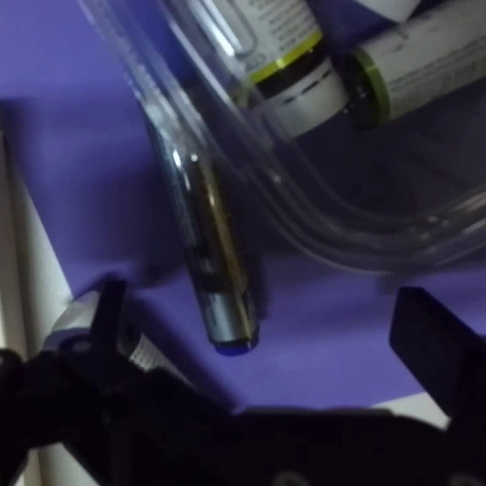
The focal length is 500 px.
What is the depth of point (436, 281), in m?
0.182
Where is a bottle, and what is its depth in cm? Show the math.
Location: (264, 32)
Edges: (241, 70), (319, 26)
Size in the image = √((319 - 241)² + (70 - 26)²) = 90 px
Actual size ≈ 2.3 cm
Distance from the camera = focal length · actual size / size in the image = 500 · 2.3 / 90 = 12.8 cm
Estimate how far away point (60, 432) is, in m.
0.116
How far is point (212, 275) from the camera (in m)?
0.162
